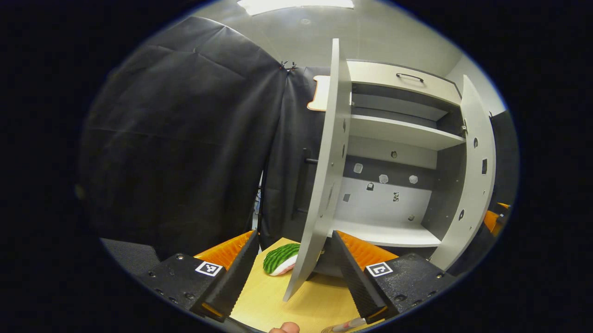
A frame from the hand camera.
the spot at pixel 265,156 depth	0.886 metres
the spot at pixel 265,89 depth	0.728 metres
camera depth of the spot at pixel 367,148	0.669 metres
distance camera to the spot at pixel 266,78	0.721 metres
camera depth of the spot at pixel 394,223	0.552 metres
the spot at pixel 248,187 camera distance	0.780 metres
point-to-point distance the spot at pixel 404,175–the spot at pixel 266,78	0.967 metres
estimated depth of the spot at pixel 404,175	0.584 metres
